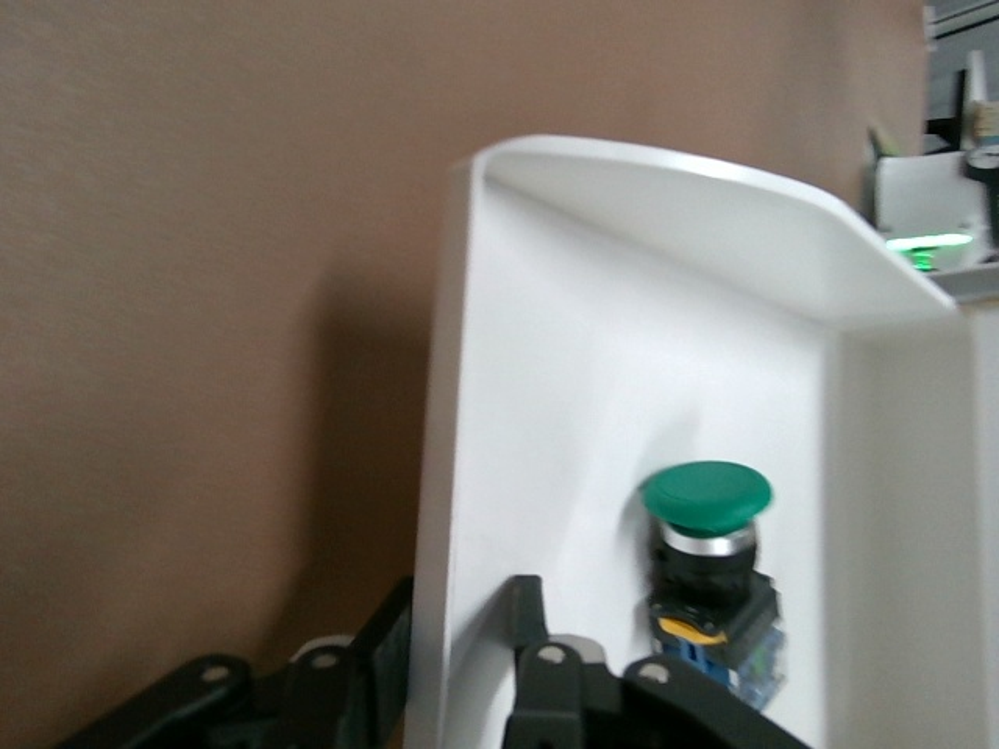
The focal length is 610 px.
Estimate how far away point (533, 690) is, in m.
0.104
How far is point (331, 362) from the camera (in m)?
0.198
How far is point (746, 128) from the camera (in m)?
0.470
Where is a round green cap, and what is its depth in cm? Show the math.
Pixel: (709, 498)
Edges: (643, 498), (770, 498)
Span in the image = 770 - 643 = 127 px
Physical span ≈ 3.8 cm
Depth = focal length * physical span / span in the image = 610 * 3.8 / 127 = 18.3 cm
